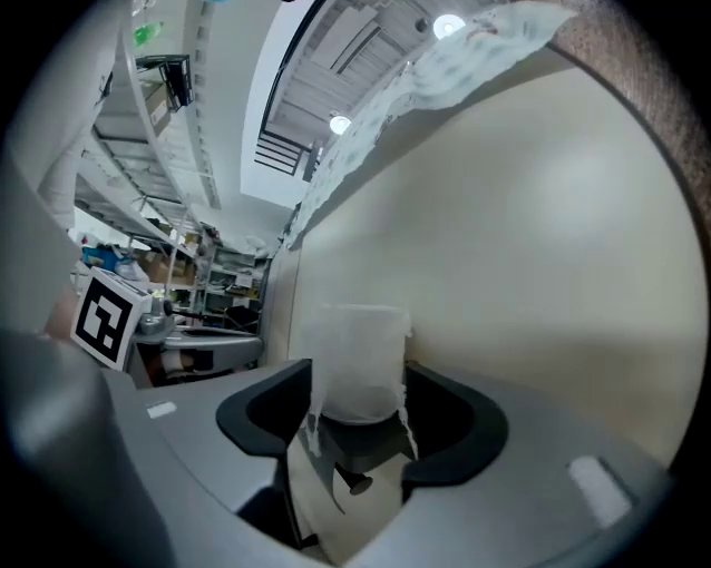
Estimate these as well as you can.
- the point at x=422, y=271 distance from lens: 7.2 inches
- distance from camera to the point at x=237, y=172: 66.3 inches
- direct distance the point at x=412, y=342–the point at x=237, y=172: 105.3 inches
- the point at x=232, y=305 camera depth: 111.3 inches
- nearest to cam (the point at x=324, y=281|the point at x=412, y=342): the point at x=412, y=342
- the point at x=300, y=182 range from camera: 104.2 inches
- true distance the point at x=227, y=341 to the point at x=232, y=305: 138.9 inches
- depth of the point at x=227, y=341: 5.3 inches
